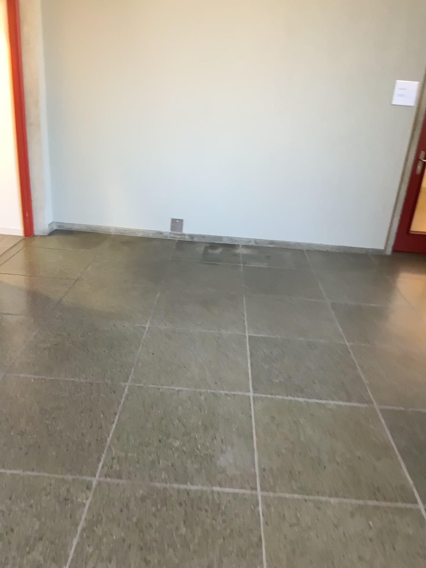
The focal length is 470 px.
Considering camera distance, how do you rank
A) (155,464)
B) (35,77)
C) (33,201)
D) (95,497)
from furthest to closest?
(33,201)
(35,77)
(155,464)
(95,497)

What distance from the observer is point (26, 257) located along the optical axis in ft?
13.9

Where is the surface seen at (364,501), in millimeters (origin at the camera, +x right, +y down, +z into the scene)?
(637, 939, 1973)

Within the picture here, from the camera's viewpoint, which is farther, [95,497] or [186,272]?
[186,272]

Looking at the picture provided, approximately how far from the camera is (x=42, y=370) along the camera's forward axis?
264cm

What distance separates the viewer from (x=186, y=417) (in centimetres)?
238

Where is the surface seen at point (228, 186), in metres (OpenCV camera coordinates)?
(0.17, -0.94, 4.86)

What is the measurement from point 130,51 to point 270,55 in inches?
51.6

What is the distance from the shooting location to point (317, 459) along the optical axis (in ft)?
7.14

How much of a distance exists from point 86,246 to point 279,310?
6.86 feet

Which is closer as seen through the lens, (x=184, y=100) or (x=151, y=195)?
(x=184, y=100)

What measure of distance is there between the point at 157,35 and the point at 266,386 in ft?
11.2

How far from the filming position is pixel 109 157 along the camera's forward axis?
4.78 meters

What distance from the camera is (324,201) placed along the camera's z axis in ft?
16.0

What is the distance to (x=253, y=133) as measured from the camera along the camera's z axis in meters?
4.66

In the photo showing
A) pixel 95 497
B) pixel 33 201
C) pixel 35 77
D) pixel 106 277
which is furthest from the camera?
pixel 33 201

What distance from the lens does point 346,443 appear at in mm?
2287

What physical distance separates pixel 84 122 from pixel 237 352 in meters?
2.98

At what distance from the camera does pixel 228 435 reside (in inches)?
90.2

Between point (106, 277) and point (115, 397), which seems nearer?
point (115, 397)

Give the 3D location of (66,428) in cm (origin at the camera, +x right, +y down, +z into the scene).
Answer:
(-69, 71, 223)

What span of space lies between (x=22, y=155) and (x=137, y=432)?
10.7ft

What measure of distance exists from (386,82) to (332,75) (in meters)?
0.51
